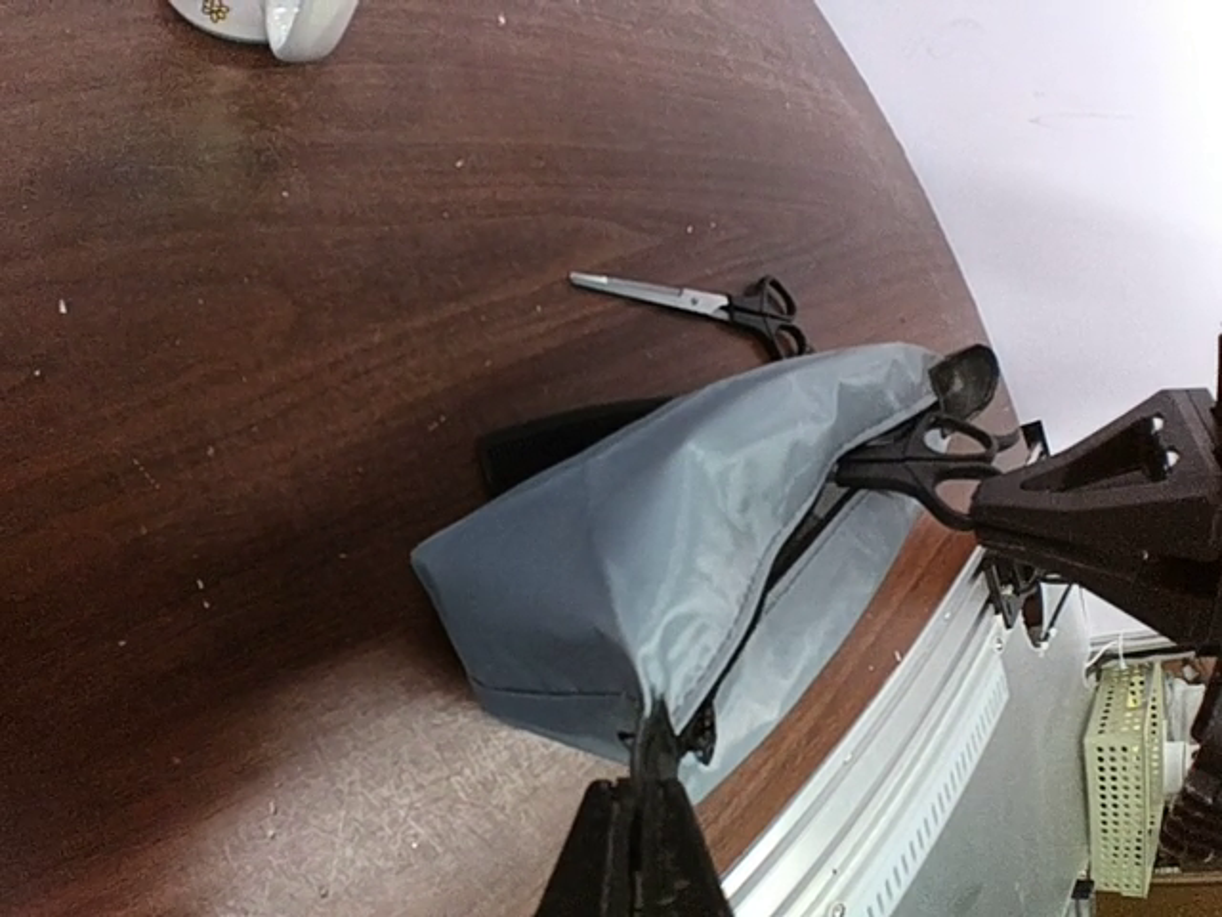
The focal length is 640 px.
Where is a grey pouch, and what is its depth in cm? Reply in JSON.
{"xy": [684, 564], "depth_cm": 12.5}
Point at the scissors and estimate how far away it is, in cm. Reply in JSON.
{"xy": [766, 310], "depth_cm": 33.3}
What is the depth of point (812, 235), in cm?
40.2
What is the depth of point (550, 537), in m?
0.136
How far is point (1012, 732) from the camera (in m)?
0.450
